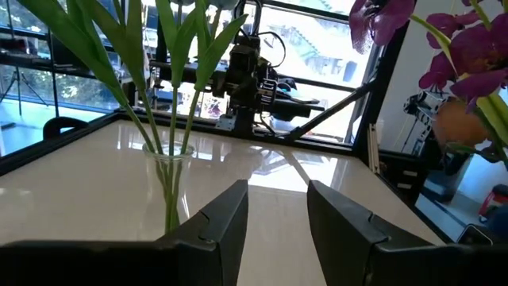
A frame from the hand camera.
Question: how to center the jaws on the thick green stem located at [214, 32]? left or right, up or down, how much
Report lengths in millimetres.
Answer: left 53; up 74

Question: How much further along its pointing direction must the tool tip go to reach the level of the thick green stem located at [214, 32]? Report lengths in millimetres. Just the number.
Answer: 189

